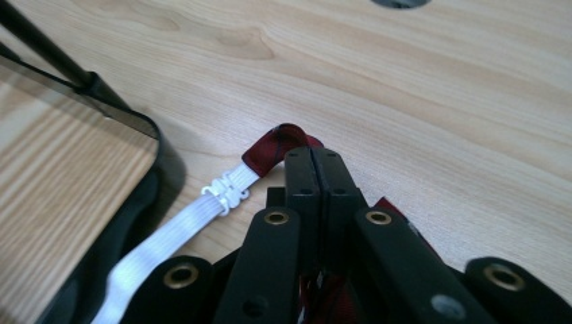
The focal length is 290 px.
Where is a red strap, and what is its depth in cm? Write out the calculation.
Position in the image: (286, 138)
Opposite edges: (246, 163), (305, 133)
Apparent size = sqrt((305 - 246)**2 + (163 - 133)**2) = 66 px
Real size ~ 2.8 cm
Distance = focal length * real size / apparent size = 290 * 2.8 / 66 = 12.3 cm
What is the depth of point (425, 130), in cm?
14.6
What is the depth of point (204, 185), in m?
0.141
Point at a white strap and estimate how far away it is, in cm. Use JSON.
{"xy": [223, 195], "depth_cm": 13.3}
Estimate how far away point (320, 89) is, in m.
0.160
